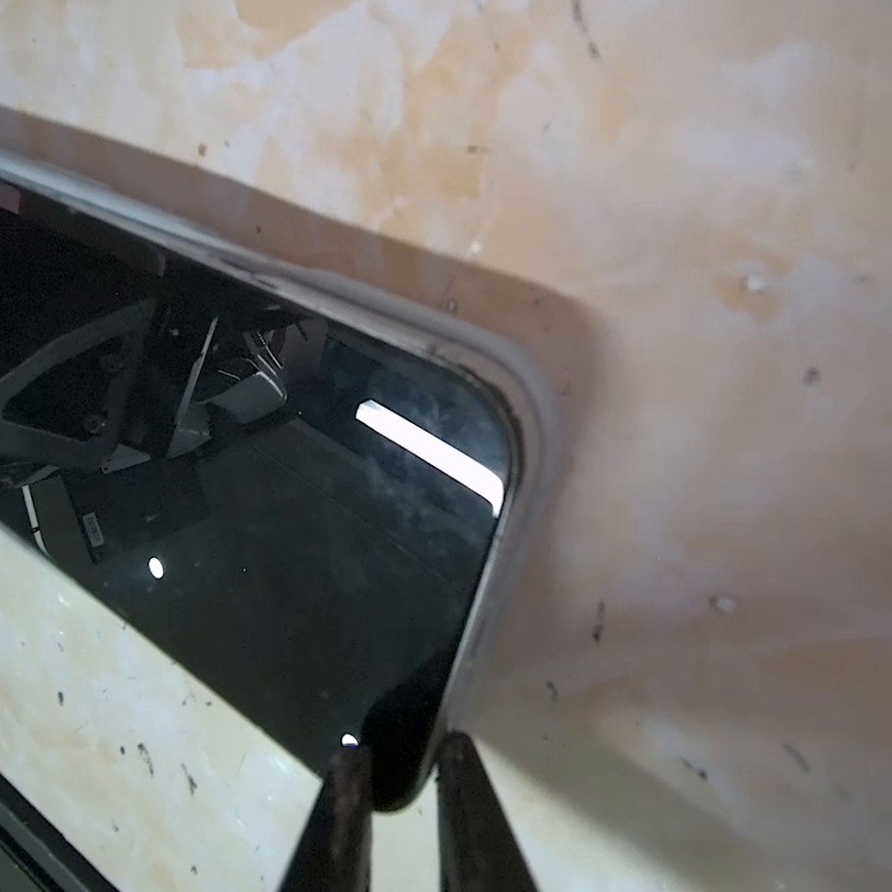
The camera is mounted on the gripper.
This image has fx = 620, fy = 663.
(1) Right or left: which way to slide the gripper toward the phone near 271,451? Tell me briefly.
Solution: Confirmed: left.
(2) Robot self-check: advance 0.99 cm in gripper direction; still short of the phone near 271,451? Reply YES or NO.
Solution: YES
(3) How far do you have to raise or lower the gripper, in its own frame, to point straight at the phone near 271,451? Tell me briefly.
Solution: A correction of 3.9 cm up.
